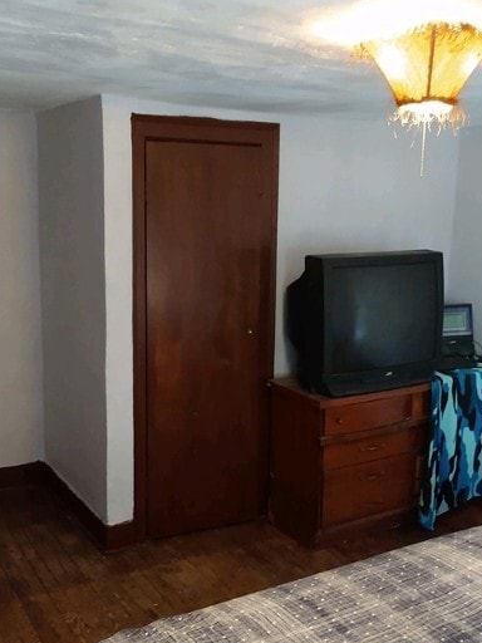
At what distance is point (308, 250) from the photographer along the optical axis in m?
3.89

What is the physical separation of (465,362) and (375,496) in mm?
940

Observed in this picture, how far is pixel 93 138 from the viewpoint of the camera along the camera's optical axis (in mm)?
3299

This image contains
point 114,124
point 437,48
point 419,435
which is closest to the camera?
point 437,48

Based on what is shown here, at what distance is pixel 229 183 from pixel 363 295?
0.85 meters

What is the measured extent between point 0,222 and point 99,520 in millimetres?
1685

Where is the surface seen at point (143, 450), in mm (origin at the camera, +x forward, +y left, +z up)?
(3515, 474, -627)

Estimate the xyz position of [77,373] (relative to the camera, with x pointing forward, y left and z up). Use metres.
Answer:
(3.71, 0.84, -0.27)

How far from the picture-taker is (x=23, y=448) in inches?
165

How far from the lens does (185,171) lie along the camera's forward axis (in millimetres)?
3433

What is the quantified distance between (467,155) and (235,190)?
5.17 ft

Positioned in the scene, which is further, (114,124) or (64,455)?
(64,455)

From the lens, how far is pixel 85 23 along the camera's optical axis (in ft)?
6.17

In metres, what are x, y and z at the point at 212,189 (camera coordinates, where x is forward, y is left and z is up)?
(3.51, 0.14, 0.64)

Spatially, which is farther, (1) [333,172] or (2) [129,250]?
(1) [333,172]

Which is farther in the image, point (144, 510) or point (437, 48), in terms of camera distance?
point (144, 510)

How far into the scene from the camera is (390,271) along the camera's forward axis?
360cm

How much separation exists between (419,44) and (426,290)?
2.05 metres

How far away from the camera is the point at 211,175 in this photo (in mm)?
3500

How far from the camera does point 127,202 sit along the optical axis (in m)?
3.29

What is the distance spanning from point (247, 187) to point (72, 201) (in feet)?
2.85

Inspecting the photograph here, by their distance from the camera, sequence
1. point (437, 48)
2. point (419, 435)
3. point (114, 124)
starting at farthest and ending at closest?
point (419, 435), point (114, 124), point (437, 48)

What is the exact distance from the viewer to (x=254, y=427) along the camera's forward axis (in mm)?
3811
